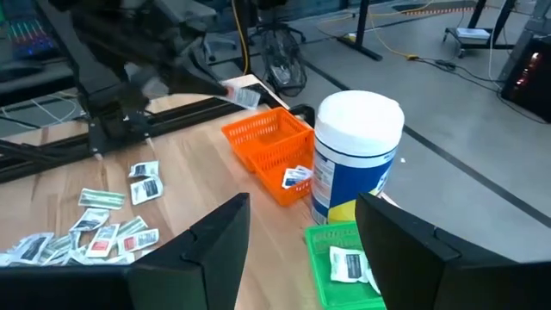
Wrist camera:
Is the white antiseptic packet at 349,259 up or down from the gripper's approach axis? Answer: down
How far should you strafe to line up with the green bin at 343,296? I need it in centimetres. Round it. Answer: right by 8
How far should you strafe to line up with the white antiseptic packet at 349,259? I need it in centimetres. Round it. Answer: right by 9
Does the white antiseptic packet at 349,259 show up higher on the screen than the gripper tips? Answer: no
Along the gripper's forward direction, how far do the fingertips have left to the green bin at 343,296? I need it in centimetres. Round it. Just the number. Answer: 19
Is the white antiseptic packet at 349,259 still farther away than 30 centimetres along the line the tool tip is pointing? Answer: no
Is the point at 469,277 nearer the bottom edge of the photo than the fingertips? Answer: yes
